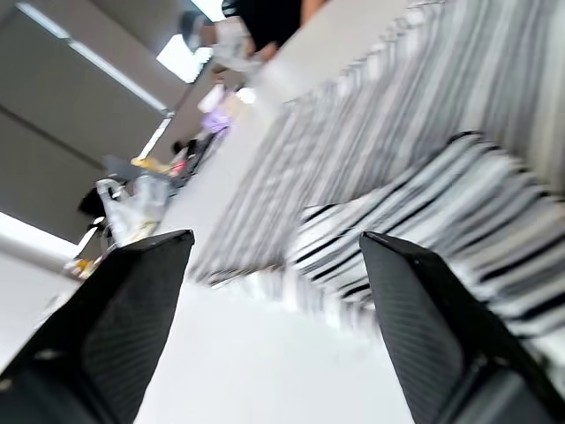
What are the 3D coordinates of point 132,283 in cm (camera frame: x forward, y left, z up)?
(6.3, 3.6, -1.4)

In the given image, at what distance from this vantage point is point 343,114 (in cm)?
28.6

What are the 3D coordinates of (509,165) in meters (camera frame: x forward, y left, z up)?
(0.121, -0.103, 0.027)

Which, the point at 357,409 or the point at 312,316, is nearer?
the point at 357,409

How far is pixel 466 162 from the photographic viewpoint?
0.135 meters

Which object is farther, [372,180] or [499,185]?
[372,180]

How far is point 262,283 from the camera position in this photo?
0.728 ft

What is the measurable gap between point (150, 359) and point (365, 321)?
0.108m

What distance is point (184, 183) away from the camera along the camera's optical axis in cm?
92.5

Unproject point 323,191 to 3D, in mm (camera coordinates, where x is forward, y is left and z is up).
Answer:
(238, -36, 31)

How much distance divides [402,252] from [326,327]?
10.8 centimetres

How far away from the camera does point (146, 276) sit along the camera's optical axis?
0.228 feet

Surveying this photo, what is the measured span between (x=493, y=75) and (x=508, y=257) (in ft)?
0.426

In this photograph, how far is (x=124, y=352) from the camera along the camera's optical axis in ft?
0.198

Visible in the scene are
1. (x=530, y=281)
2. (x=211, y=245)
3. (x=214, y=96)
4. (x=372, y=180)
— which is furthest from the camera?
(x=214, y=96)

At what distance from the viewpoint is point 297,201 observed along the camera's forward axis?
0.865ft

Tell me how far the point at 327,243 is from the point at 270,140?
0.959ft

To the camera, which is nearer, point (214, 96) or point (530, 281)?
point (530, 281)

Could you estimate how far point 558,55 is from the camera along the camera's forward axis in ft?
0.466

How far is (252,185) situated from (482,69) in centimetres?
27.7

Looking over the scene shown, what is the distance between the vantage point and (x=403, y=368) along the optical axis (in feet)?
0.234

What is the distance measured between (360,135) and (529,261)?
0.169 metres

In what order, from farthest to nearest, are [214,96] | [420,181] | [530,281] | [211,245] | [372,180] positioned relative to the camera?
[214,96] → [211,245] → [372,180] → [420,181] → [530,281]
